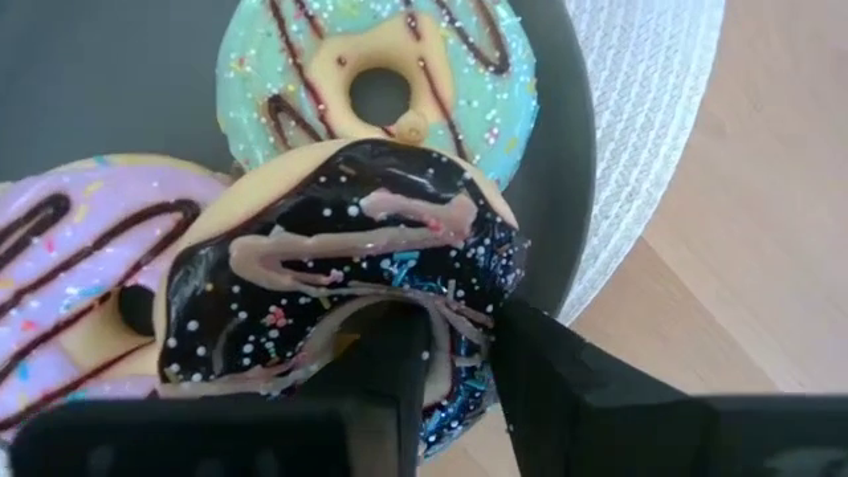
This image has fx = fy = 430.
<question>right of the claw: the dark grey plate at pixel (107, 60)?</question>
<answer>no</answer>
<question>Along the line the hand is pointing, how far ahead of the fingertips does the dark grey plate at pixel (107, 60) lie?</question>
<answer>43 mm</answer>
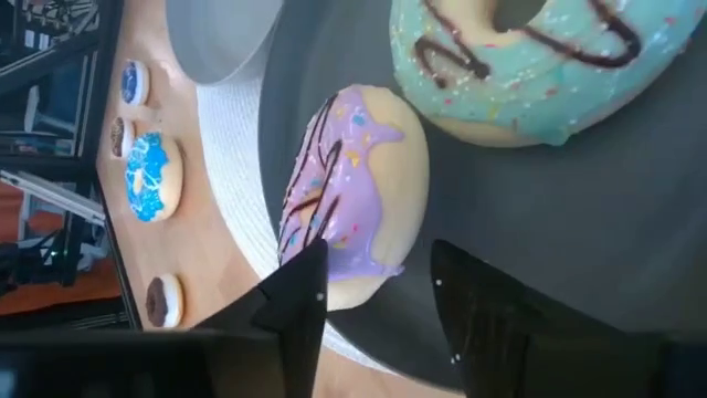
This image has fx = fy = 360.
<question>right of the claw: the dark grey plate at pixel (580, 215)?</question>
<answer>yes</answer>
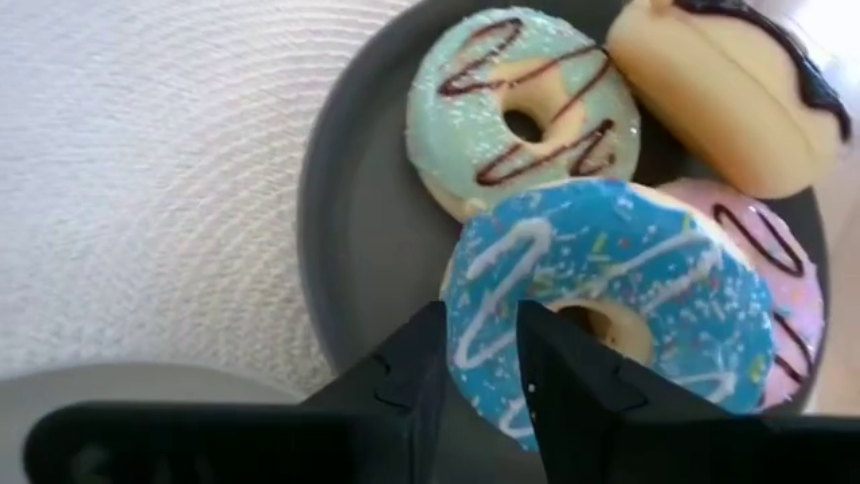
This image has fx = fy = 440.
<question>right of the claw: the large blue-iced donut at pixel (589, 242)?</question>
<answer>yes</answer>
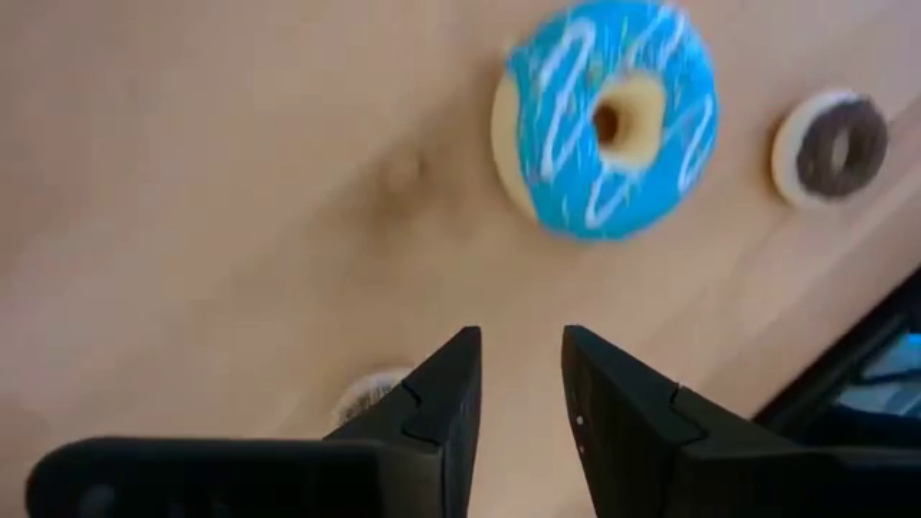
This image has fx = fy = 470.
<question>right of the claw: the large blue-iced donut at pixel (606, 110)?</question>
<answer>yes</answer>
